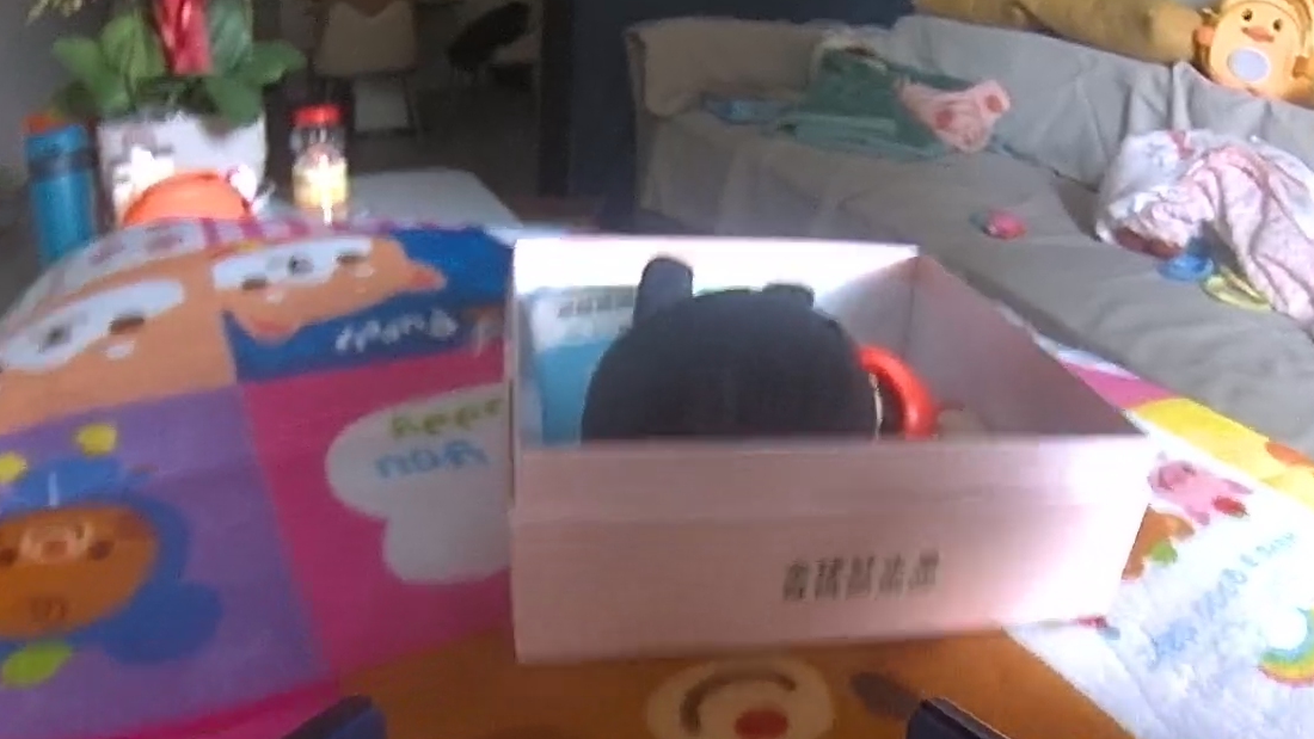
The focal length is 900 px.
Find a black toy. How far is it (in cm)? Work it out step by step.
Position in the image: (723, 385)
Edges: (755, 289), (756, 441)
Apparent span = √((756 − 755)² + (441 − 289)²) = 152 px
Actual span ≈ 4.2 cm
Depth = focal length × actual span ÷ apparent span = 900 × 4.2 ÷ 152 = 24.9 cm
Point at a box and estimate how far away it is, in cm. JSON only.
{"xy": [818, 564], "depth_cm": 24.7}
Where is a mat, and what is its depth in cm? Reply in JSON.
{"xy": [161, 540], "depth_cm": 29.1}
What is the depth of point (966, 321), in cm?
36.0
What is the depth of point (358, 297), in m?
0.468
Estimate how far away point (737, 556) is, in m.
0.242
